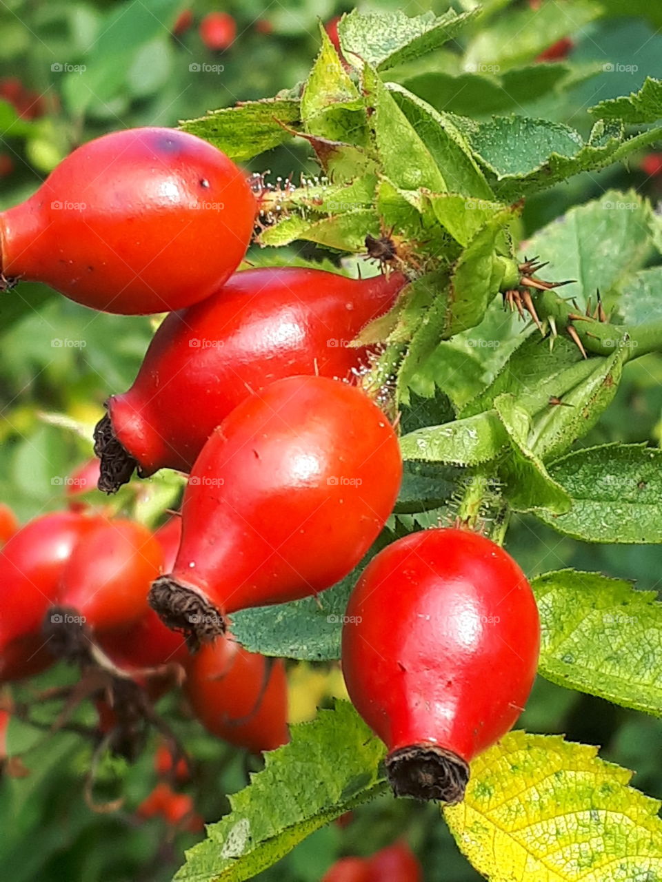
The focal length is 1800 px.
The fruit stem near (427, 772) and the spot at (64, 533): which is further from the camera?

the spot at (64, 533)

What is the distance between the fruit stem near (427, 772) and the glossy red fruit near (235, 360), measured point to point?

32 millimeters

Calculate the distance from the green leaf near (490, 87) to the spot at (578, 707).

95 millimeters

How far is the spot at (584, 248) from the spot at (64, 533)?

62 millimeters

